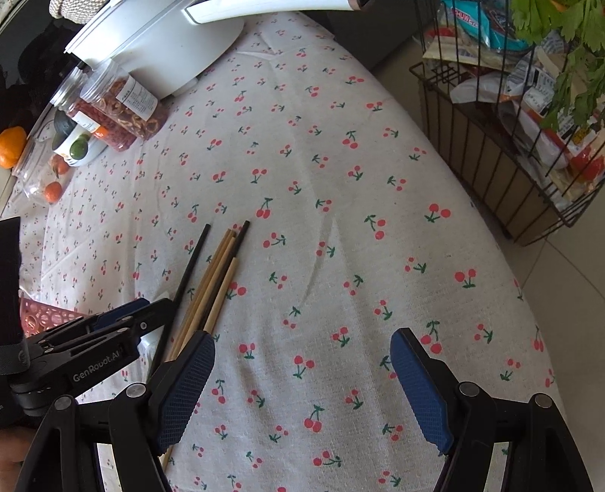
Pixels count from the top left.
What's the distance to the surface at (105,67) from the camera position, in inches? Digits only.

8.1

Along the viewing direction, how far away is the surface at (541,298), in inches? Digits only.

14.6

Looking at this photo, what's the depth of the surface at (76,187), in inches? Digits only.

14.4

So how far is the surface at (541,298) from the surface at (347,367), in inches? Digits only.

18.1

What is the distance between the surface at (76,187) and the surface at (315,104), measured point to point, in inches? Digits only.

17.2

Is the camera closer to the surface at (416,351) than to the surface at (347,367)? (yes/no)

yes

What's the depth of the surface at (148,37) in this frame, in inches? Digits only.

8.4

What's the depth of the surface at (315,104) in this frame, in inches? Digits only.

9.1

